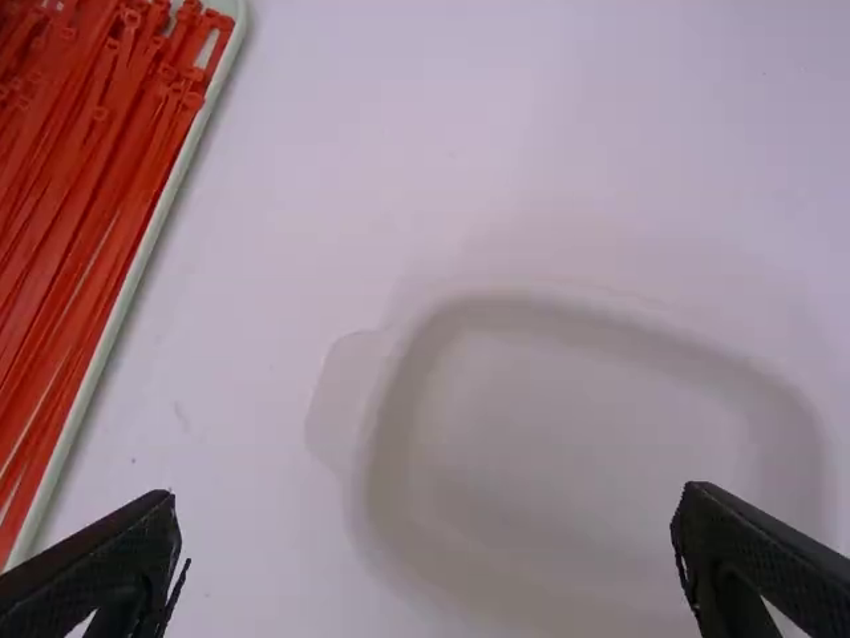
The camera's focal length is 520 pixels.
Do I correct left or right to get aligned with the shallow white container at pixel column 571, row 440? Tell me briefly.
The shallow white container at pixel column 571, row 440? right.
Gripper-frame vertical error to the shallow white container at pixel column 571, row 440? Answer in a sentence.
Shift 3.4 in down.
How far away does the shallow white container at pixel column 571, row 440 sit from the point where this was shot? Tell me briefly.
Estimated at 9.8 in.
